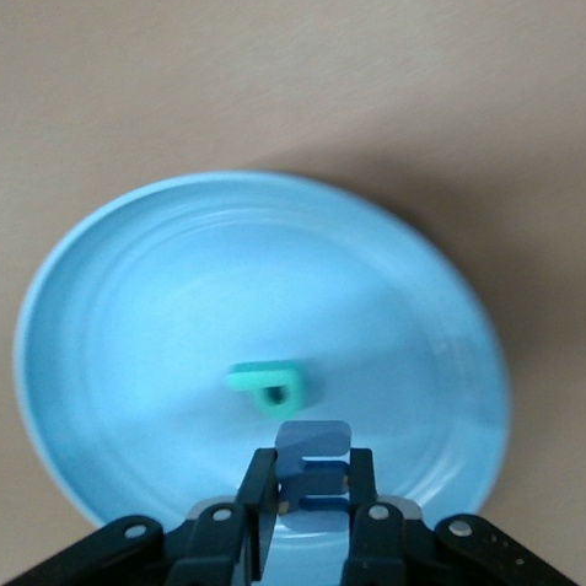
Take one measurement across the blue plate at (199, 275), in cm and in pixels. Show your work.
True size ≈ 18.5 cm
Edge pixels: (15, 351), (497, 347)
Size in the image = sqrt((497 - 15)^2 + (351 - 347)^2) = 482 px
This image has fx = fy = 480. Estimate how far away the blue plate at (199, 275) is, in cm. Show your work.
Depth = focal length * true size / size in the image = 480 * 18.5 / 482 = 18.4 cm
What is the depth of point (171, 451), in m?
0.220
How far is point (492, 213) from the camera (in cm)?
17.9
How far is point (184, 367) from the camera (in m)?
0.206
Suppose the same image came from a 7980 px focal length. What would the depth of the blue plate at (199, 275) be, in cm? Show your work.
Depth = focal length * true size / size in the image = 7980 * 18.5 / 482 = 306.3 cm
